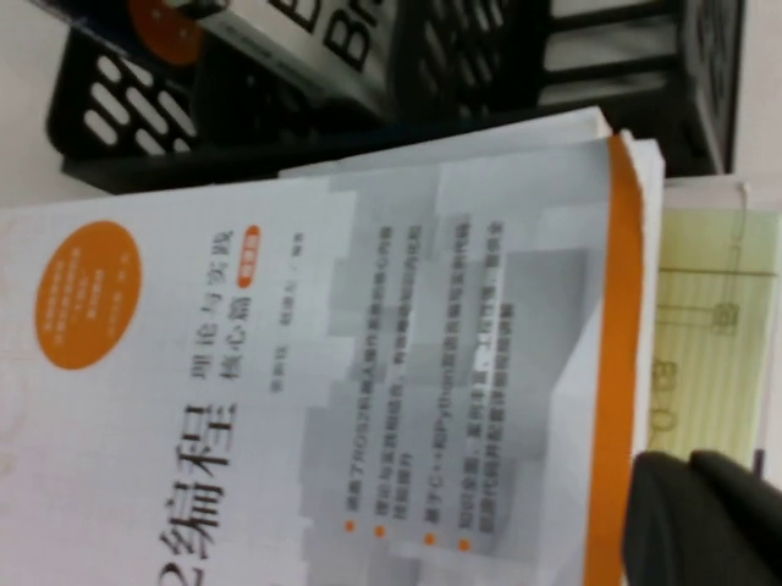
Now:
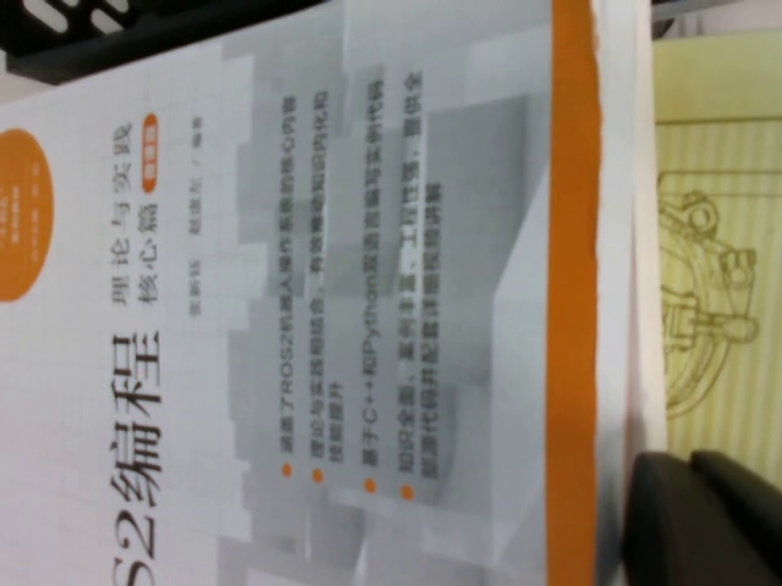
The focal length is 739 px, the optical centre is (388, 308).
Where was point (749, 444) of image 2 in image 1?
hidden
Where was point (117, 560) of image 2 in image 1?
out of view
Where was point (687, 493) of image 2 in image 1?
on the gripper
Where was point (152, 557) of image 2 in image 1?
out of view
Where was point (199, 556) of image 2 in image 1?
out of view
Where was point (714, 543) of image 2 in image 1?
on the gripper
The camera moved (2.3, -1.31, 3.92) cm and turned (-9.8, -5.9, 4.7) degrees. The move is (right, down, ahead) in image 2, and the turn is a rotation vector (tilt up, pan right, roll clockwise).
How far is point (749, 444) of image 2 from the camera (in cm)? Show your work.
In image 1: hidden, so can't triangulate
Depth by eye ≈ 13.3 cm
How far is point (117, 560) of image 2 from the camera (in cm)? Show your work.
In image 1: out of view, so can't triangulate
Depth by eye ≈ 17.6 cm
